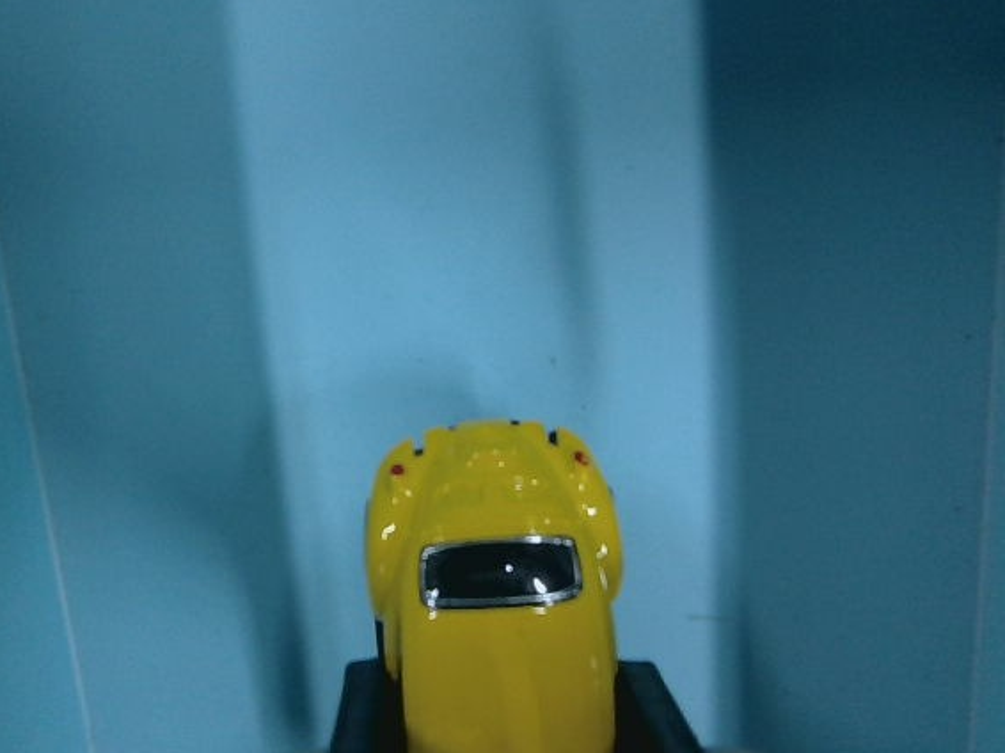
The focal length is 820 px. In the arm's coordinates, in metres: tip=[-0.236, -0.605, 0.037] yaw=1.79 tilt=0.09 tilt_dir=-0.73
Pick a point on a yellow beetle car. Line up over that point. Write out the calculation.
Yellow beetle car: at (494, 549)
Spot straight below the gripper: (503, 714)
Offset right in the image ≈ -0.001 m
Offset up in the image ≈ 0.039 m
Image right, in the arm's axes = (cos(yaw), sin(yaw)) = (cos(1.79), sin(1.79)) = (-0.217, 0.976)
Image up, in the arm's axes = (-sin(yaw), cos(yaw)) = (-0.976, -0.217)
Move = offset right × image right + offset up × image up = -0.001 × (-0.217, 0.976) + 0.039 × (-0.976, -0.217) = (-0.038, -0.009) m
Goal = tip + move = (-0.236, -0.605) + (-0.038, -0.009) = (-0.274, -0.614) m
Length of the move = √((-0.038)² + (-0.009)²) = 0.039 m
Lined up already (within 0.02 m)? 0.039 ≥ 0.02, so no
